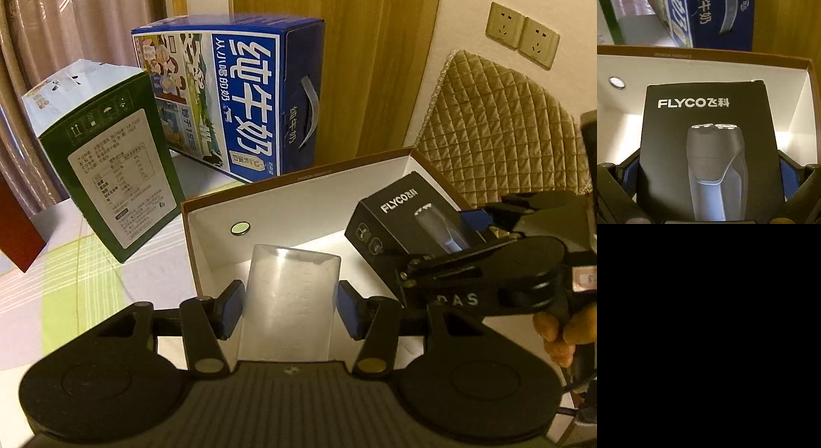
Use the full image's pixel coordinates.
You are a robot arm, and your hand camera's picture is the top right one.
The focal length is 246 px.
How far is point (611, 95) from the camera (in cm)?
28.0
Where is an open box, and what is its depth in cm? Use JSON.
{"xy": [806, 97], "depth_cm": 19.5}
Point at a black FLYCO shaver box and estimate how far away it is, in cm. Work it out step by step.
Position in the image: (710, 130)
Edges: (640, 147), (777, 154)
Span in the image = √((777 − 640)² + (154 − 147)²) = 137 px
Real span ≈ 6.7 cm
Depth = focal length × real span ÷ span in the image = 246 × 6.7 ÷ 137 = 12.0 cm
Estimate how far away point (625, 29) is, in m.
0.438
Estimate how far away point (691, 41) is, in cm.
29.7
